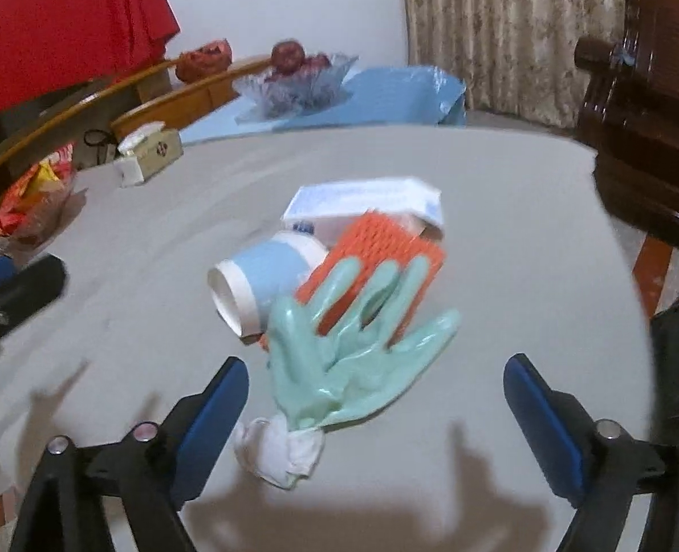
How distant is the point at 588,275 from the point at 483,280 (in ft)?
0.271

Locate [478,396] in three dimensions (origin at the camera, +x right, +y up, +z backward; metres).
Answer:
(0.072, -0.065, -0.168)

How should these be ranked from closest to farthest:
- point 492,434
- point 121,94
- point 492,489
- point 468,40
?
1. point 492,489
2. point 492,434
3. point 121,94
4. point 468,40

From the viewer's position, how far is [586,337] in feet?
0.572

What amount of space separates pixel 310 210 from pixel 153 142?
44.8cm

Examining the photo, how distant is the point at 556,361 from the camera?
16.9 cm

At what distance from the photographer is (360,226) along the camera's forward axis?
24.7cm

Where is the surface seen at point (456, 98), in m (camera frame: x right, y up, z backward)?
(0.318, 0.493, -0.846)

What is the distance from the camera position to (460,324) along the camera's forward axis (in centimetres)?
20.5

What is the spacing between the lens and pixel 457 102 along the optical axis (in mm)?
895

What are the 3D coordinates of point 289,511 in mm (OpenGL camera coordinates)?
(-27, -114, -141)

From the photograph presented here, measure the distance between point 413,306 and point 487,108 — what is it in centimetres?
227.4

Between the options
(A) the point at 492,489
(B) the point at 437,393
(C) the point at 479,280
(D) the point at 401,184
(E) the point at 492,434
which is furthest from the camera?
(D) the point at 401,184

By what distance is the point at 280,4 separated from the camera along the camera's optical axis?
1.479 metres

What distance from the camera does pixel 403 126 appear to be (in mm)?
476

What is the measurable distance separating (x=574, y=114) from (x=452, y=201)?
1.956 m

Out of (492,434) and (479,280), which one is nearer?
(492,434)

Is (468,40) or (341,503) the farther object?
(468,40)

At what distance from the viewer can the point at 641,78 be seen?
918 millimetres

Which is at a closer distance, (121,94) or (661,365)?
(661,365)

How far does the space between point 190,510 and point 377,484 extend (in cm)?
10.2

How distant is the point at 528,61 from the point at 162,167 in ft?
6.727

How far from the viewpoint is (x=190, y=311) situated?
261mm
